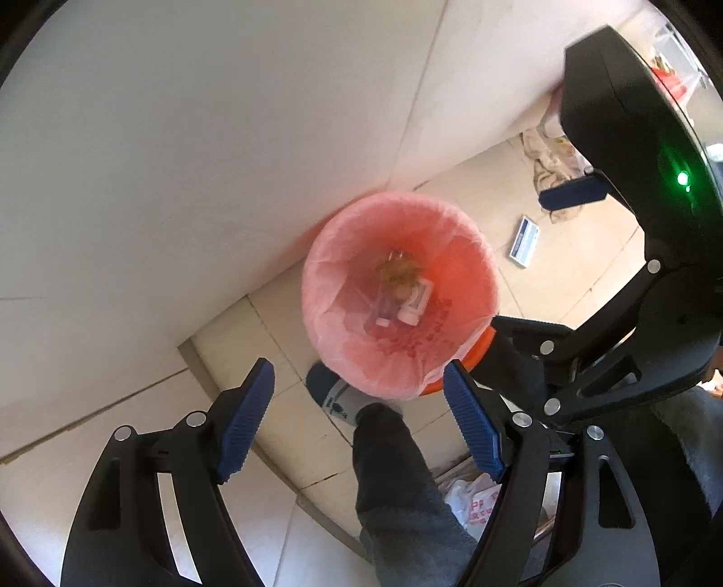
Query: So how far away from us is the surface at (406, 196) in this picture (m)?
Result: About 0.394 metres.
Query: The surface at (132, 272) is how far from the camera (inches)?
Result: About 6.9 inches.
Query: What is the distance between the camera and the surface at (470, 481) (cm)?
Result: About 56.6 centimetres.
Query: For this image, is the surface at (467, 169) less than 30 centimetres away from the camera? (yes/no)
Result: No.
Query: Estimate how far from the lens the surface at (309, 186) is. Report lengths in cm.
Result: About 27.3 centimetres.
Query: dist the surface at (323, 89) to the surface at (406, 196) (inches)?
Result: About 10.8 inches.
